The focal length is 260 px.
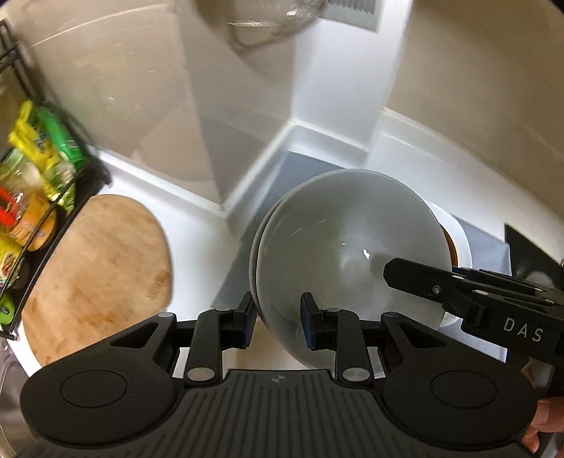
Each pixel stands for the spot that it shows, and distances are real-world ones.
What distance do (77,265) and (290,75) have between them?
47.2 centimetres

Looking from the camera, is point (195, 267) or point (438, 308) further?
point (195, 267)

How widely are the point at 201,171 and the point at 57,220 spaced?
33.3cm

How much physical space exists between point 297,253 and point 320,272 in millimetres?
25

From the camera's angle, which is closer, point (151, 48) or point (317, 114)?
point (151, 48)

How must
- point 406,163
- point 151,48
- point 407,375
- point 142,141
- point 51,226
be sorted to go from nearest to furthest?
point 407,375 < point 151,48 < point 142,141 < point 51,226 < point 406,163

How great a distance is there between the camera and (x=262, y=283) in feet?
0.497

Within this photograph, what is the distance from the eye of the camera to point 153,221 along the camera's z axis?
401 mm

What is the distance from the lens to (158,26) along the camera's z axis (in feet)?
0.408

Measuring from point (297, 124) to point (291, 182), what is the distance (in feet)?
0.372

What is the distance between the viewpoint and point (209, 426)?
1.74 inches

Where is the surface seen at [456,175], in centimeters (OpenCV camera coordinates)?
(39.8, -14.3, 46.7)

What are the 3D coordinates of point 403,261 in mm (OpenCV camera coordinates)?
(87, 14, 165)

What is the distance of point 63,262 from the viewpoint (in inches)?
14.54

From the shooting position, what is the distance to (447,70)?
37.7 centimetres

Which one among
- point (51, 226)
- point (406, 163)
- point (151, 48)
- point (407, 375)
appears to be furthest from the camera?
point (406, 163)

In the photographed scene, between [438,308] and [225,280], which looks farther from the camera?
[225,280]

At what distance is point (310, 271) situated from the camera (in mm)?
188

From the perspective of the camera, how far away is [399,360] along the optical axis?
6.8 cm

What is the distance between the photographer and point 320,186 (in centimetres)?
17.0

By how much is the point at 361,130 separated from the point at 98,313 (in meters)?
0.518

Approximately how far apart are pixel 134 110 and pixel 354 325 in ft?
0.907

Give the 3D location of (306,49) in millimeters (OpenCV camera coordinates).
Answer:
(49, -290, 323)
